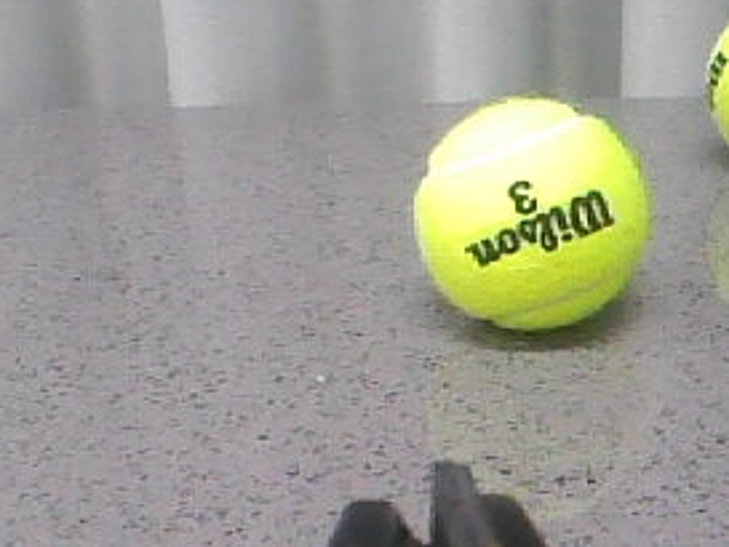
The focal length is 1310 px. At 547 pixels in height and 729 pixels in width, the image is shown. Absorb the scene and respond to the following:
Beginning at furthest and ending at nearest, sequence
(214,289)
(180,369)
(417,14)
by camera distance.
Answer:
(417,14) > (214,289) > (180,369)

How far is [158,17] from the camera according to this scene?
691mm

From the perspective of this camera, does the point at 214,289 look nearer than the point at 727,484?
No

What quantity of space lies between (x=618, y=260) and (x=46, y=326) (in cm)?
18.3

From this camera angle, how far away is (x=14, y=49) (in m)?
0.715

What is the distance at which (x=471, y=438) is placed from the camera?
332 millimetres

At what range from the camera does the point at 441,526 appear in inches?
4.59

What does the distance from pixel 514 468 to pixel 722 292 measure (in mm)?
129

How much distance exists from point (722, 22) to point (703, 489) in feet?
1.326

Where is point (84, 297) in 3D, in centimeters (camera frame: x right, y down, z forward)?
(-9.4, 0.8, 44.6)

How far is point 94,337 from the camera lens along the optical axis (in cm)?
41.3

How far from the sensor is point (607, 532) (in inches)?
11.34

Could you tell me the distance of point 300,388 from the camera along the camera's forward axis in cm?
36.8

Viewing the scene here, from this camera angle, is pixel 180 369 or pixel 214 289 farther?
pixel 214 289

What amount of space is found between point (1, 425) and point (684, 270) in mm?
221

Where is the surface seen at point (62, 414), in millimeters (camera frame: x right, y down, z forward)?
(-83, 39, 364)

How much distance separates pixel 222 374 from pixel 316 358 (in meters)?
0.028

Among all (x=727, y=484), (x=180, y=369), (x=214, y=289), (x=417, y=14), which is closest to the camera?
(x=727, y=484)

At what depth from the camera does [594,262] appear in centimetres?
36.6

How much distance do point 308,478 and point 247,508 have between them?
0.018 m

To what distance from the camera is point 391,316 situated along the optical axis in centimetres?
41.3

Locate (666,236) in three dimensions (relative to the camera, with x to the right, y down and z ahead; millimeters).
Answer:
(108, -13, 466)
